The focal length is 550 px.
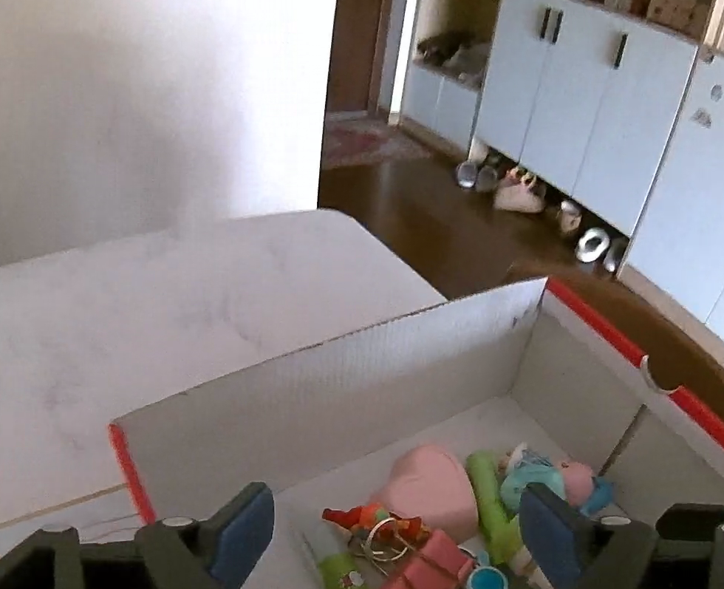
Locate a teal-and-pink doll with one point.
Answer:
[552, 482]

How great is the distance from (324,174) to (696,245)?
1.51m

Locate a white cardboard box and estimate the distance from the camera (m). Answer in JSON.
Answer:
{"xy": [330, 378], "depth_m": 0.275}

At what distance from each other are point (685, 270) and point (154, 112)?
164.5cm

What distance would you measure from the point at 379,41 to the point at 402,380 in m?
2.81

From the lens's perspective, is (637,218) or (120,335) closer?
(120,335)

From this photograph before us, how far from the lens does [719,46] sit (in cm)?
136.0

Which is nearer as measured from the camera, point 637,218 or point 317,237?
point 317,237

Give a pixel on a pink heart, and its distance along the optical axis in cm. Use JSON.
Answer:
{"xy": [430, 493], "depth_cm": 29.0}

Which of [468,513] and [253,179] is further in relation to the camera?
[253,179]

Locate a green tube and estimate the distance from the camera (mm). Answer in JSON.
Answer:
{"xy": [489, 504], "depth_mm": 297}

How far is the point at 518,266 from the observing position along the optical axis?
6.374 ft

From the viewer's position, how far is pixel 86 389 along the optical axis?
0.36 m

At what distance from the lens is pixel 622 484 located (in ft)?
1.00

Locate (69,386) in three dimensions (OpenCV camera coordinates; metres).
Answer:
(-0.213, 0.061, 0.355)

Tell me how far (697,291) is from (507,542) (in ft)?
5.58

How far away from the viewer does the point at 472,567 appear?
257 mm

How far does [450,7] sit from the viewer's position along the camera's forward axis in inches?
101.96

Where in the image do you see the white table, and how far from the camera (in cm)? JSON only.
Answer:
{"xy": [35, 371], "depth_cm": 36.3}

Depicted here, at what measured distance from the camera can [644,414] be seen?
0.28 m

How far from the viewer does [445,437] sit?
0.35 m

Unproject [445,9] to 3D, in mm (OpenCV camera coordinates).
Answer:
(404, -1499, 2592)
